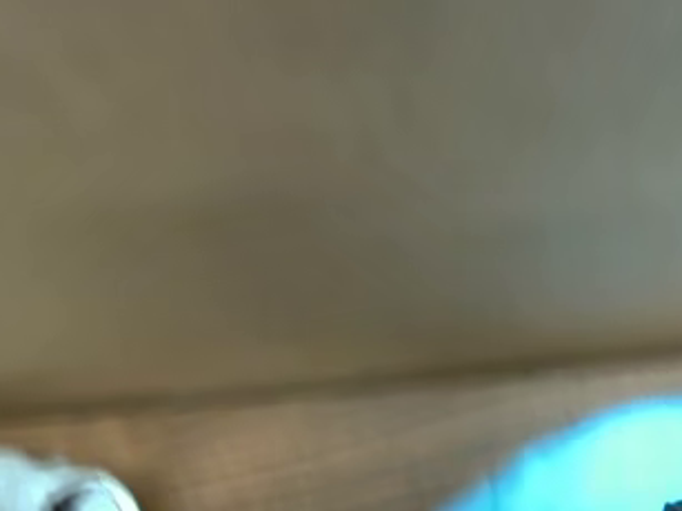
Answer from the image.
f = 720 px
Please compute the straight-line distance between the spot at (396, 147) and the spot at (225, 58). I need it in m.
Around 0.044 m.
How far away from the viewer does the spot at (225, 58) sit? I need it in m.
The spot at (225, 58) sits about 0.132 m away.
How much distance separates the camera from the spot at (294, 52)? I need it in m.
Roughly 0.132 m from the viewpoint.
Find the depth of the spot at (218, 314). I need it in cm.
That's 22.8 cm.
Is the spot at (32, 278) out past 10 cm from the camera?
Yes.
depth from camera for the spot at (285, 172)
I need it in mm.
Approximately 163 mm.
